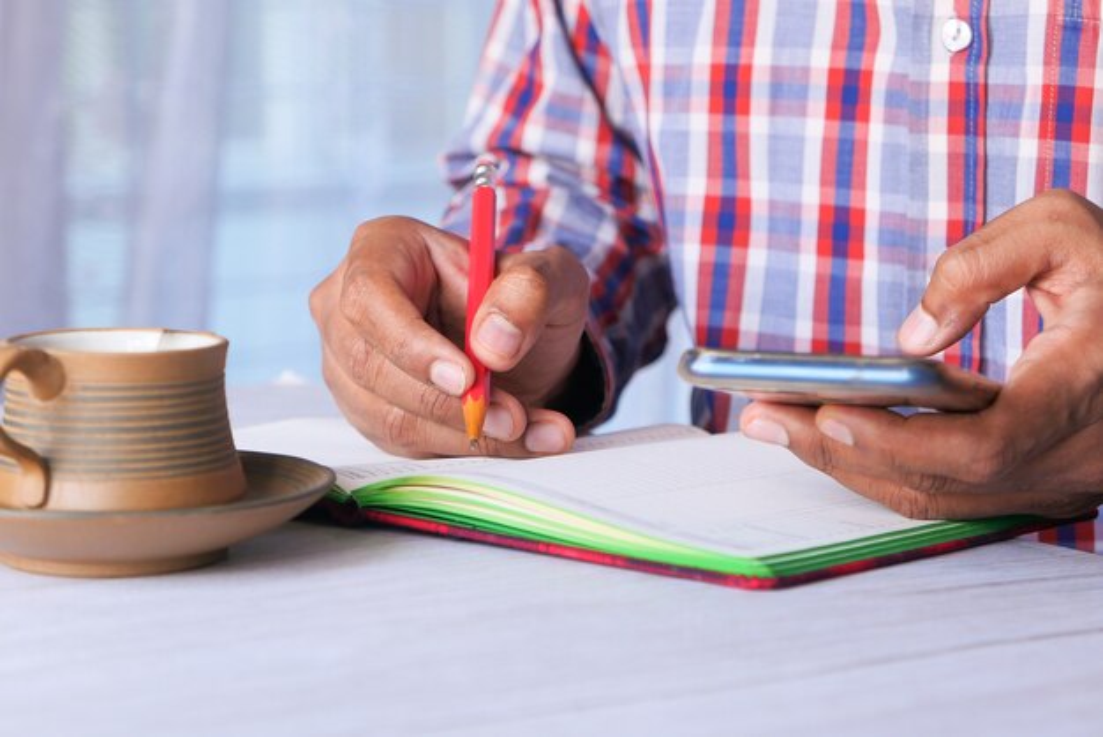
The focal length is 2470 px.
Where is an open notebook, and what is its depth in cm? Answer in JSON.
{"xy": [656, 510], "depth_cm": 92.1}
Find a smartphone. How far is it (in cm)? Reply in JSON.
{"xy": [837, 379], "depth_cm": 84.8}
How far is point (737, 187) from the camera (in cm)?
135.3
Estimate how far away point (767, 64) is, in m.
1.331
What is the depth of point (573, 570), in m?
0.901
